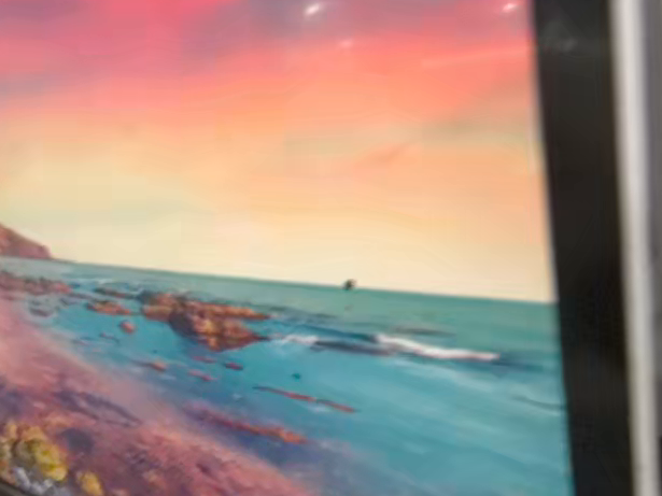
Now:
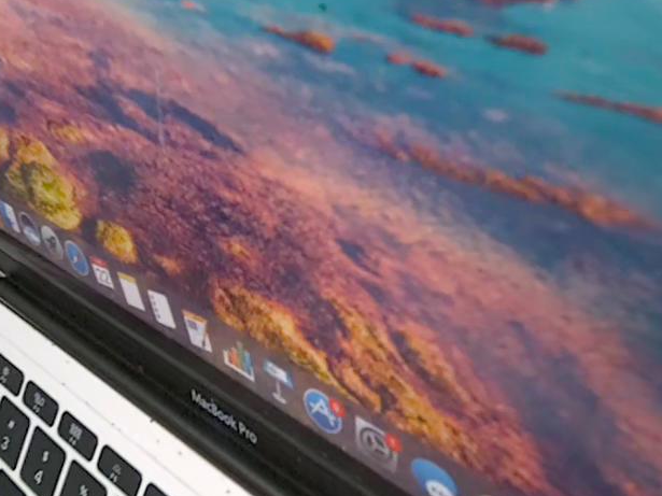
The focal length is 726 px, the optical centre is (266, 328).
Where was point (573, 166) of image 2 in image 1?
[270, 418]
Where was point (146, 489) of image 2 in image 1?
out of view
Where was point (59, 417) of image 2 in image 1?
out of view
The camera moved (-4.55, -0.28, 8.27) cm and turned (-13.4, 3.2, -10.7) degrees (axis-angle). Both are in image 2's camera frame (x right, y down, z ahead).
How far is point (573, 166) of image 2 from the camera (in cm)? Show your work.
Match in image 1: (270, 418)
Lens distortion: small, but non-square pixels can throw off triangulation
Depth by eye ≈ 8.8 cm
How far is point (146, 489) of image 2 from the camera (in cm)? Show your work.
Match in image 1: out of view, so can't triangulate
Depth by eye ≈ 18.8 cm
